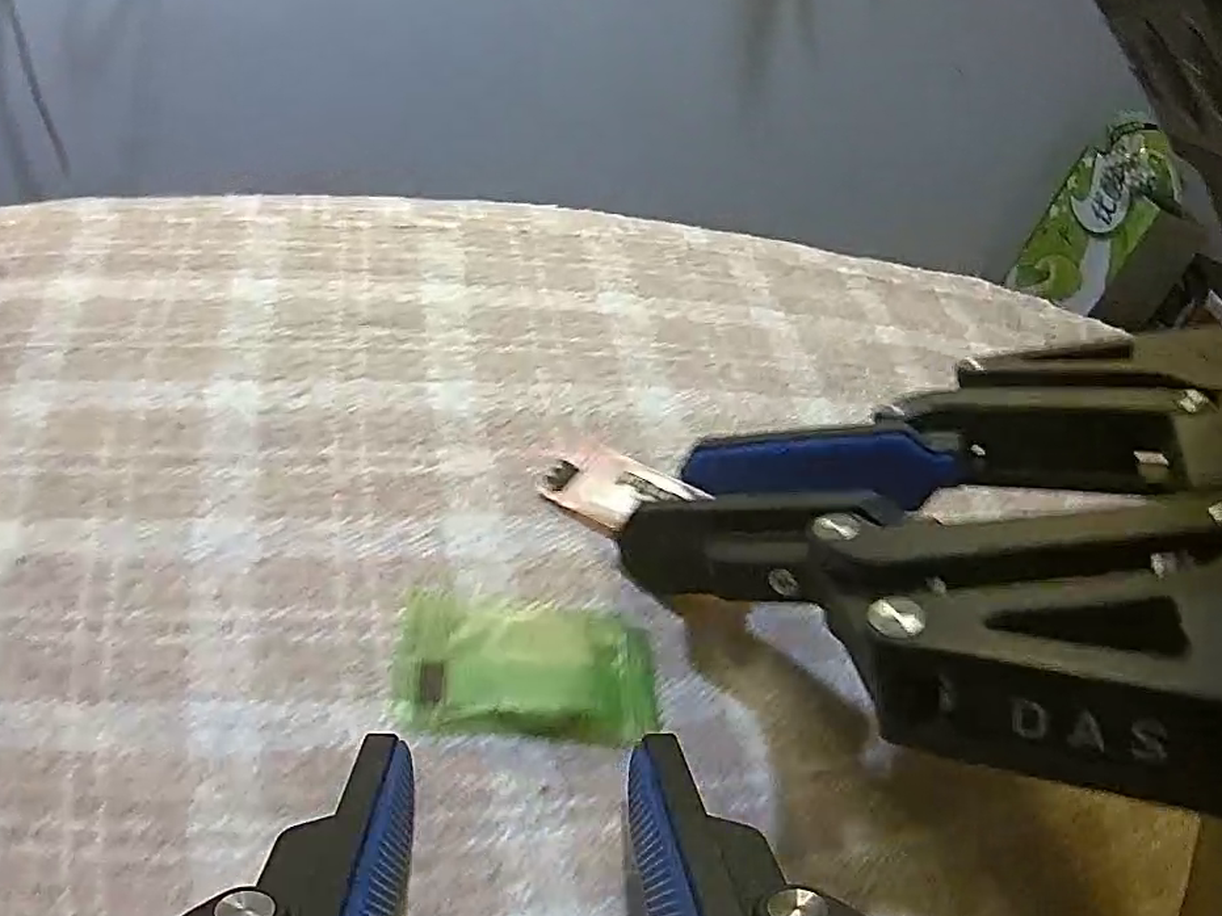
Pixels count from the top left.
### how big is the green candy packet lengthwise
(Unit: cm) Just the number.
4.9

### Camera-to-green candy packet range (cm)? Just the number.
14.4

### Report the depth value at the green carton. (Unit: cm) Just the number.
64.0

